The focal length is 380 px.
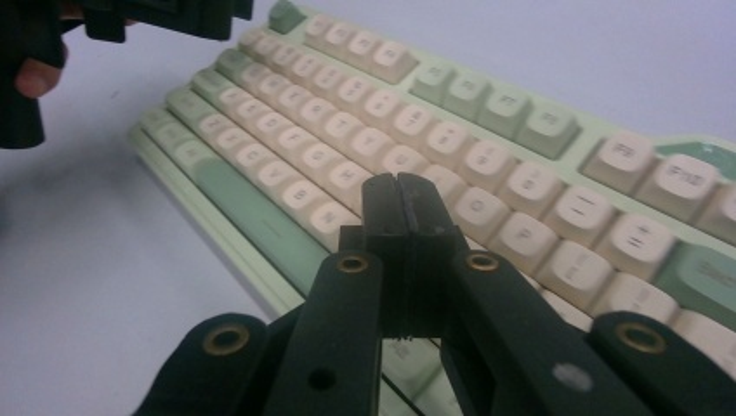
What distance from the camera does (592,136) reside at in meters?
0.146

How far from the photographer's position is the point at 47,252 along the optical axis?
0.683 feet

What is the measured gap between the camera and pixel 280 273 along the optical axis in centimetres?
14.8

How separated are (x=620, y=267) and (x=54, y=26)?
0.231 meters

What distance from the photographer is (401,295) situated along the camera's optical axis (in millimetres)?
81

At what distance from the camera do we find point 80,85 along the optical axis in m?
0.302

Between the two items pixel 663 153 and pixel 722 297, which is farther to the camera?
pixel 663 153

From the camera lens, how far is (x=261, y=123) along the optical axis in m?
0.189

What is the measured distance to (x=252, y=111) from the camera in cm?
19.5

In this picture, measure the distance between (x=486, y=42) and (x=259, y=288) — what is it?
0.668ft

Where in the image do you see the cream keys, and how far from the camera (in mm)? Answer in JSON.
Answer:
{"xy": [485, 208], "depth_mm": 136}

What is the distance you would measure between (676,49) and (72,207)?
1.172 feet

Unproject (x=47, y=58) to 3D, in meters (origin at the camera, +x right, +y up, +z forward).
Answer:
(-0.135, 0.064, 0.159)

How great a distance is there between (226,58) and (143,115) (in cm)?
5.9

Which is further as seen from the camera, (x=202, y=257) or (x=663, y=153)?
(x=202, y=257)

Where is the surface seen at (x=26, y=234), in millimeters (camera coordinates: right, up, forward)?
(-199, -16, 219)

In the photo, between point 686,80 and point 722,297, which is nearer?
point 722,297

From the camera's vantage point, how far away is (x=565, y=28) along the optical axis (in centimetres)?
23.2
